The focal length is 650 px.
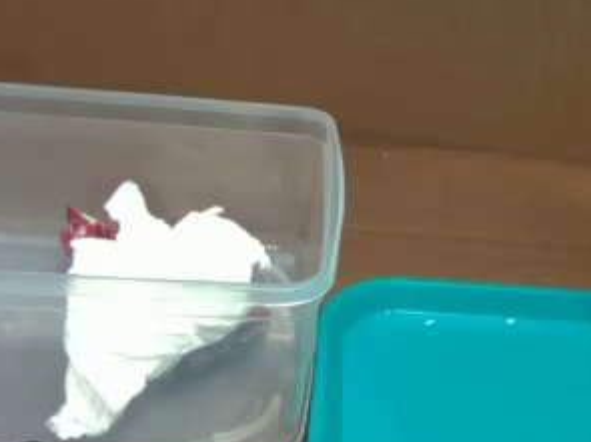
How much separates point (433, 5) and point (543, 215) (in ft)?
0.661

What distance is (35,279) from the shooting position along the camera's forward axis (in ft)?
0.760

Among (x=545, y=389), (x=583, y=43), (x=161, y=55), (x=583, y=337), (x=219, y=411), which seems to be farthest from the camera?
(x=161, y=55)

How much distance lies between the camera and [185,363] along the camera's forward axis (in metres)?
0.315

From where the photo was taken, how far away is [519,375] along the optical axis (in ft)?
1.126

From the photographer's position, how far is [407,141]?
0.616 metres

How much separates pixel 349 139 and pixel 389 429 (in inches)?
14.11

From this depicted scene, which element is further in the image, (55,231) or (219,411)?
(55,231)

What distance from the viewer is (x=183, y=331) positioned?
0.999 ft

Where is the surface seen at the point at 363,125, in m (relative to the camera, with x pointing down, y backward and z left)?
(-0.090, -0.613, -0.065)

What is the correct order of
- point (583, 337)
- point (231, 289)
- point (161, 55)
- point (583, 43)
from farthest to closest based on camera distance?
point (161, 55), point (583, 43), point (583, 337), point (231, 289)

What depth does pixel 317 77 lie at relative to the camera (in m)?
0.595

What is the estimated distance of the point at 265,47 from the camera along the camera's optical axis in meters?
0.587

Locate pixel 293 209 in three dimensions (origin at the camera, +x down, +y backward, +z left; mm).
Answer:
(-7, -404, 0)

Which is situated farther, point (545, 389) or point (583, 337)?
point (583, 337)

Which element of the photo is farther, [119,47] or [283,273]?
[119,47]

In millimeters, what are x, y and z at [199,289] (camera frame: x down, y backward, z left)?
(23, -226, 32)

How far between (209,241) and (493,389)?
173 millimetres

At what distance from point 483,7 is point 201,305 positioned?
0.427 metres

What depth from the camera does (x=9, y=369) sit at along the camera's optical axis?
0.299 metres

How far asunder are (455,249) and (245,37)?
0.270m

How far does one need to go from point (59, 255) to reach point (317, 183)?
171 mm

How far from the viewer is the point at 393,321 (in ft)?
1.249
